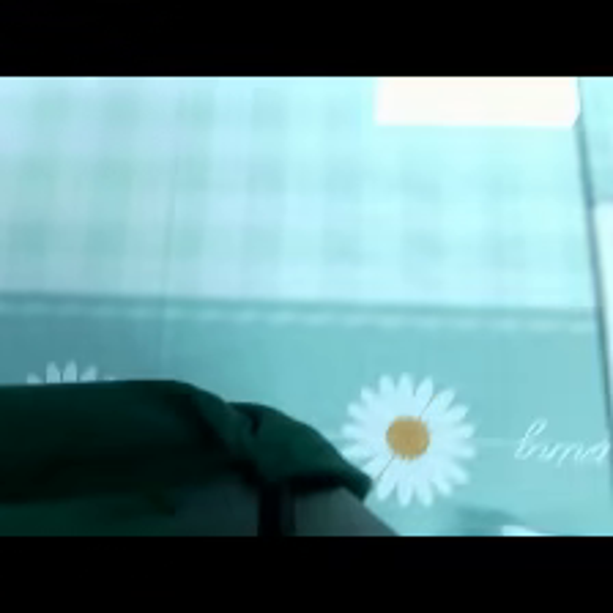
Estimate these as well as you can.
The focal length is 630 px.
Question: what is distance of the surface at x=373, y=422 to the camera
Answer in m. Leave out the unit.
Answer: 0.564

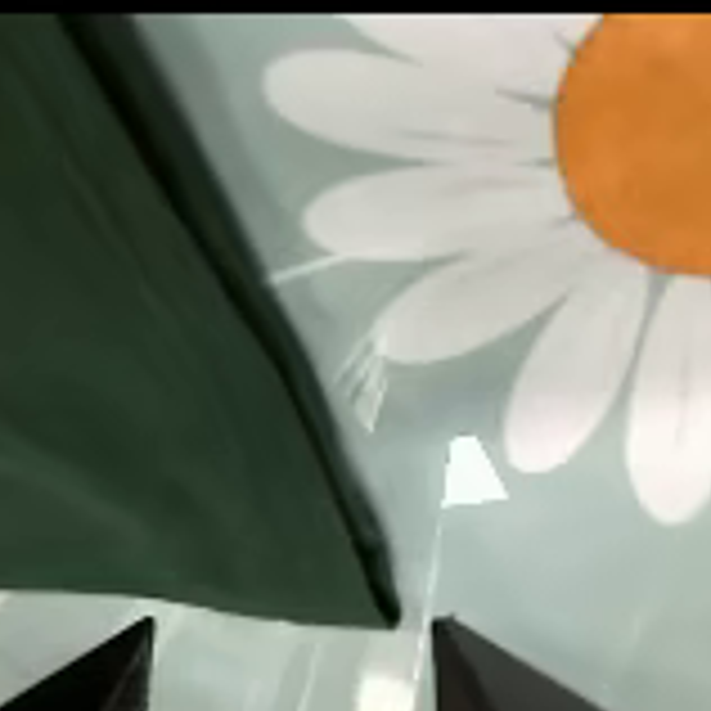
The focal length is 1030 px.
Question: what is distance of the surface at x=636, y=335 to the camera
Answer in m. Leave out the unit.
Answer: 0.150

